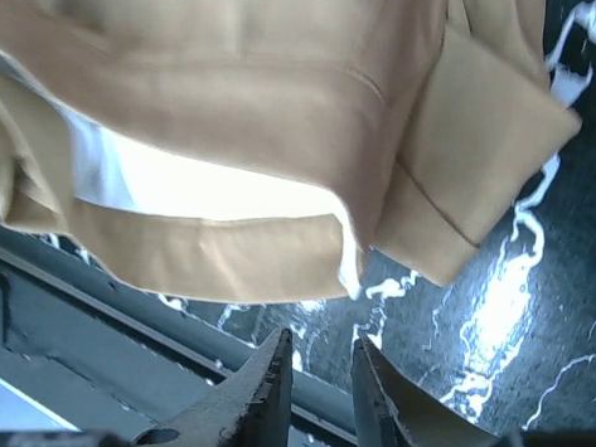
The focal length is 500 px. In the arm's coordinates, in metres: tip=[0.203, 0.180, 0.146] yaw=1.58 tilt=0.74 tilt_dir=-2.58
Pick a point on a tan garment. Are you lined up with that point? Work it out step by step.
Tan garment: pixel (323, 78)
Going straight down, the gripper lands at: (430, 256)
Offset right in the image ≈ -0.010 m
Offset up in the image ≈ 0.078 m
Image right, in the arm's axes = (cos(yaw), sin(yaw)) = (cos(1.58), sin(1.58)) = (-0.009, 1.000)
Image up, in the arm's axes = (-sin(yaw), cos(yaw)) = (-1.000, -0.009)
Move = offset right × image right + offset up × image up = -0.010 × (-0.009, 1.000) + 0.078 × (-1.000, -0.009) = (-0.078, -0.011) m
Goal = tip + move = (0.203, 0.180) + (-0.078, -0.011) = (0.125, 0.169) m
Length of the move = √((-0.078)² + (-0.011)²) = 0.079 m
Lined up (within 0.02 m)? 0.079 ≥ 0.02, so no
